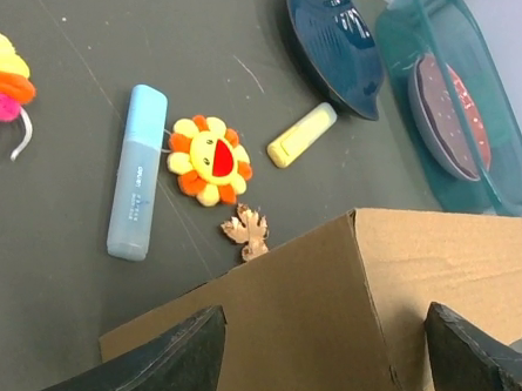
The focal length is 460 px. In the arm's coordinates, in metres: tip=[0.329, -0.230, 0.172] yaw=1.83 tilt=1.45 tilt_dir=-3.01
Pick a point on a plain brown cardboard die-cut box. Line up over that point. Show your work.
Plain brown cardboard die-cut box: pixel (326, 314)
Spot straight below the gripper: (323, 315)
Gap right in the image ≈ -0.004 m
Gap up in the image ≈ -0.002 m
Image right, in the arm's axes = (cos(yaw), sin(yaw)) = (cos(1.83), sin(1.83)) = (-0.256, 0.967)
Image up, in the arm's axes = (-sin(yaw), cos(yaw)) = (-0.967, -0.256)
Move = gap right · image right + gap up · image up = -0.004 · (-0.256, 0.967) + (-0.002) · (-0.967, -0.256) = (0.003, -0.003) m
Target = tip + move = (0.329, -0.230) + (0.003, -0.003) = (0.332, -0.233) m
Distance to move = √(0.003² + (-0.003)²) = 0.004 m
Lined up before the move (within 0.02 m)? 0.004 < 0.02, so yes
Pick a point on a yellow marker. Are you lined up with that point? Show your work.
Yellow marker: pixel (297, 139)
Spot straight below the gripper: (323, 315)
Gap right in the image ≈ 0.099 m, ignoring height (the point only appears left of the landing spot because of the viewpoint)
Gap up in the image ≈ 0.236 m
Image right, in the arm's axes = (cos(yaw), sin(yaw)) = (cos(1.83), sin(1.83)) = (-0.256, 0.967)
Image up, in the arm's axes = (-sin(yaw), cos(yaw)) = (-0.967, -0.256)
Move = gap right · image right + gap up · image up = 0.099 · (-0.256, 0.967) + 0.236 · (-0.967, -0.256) = (-0.254, 0.035) m
Target = tip + move = (0.329, -0.230) + (-0.254, 0.035) = (0.075, -0.195) m
Distance to move = √((-0.254)² + 0.035²) = 0.256 m
Lined up (within 0.02 m)? 0.256 ≥ 0.02, so no
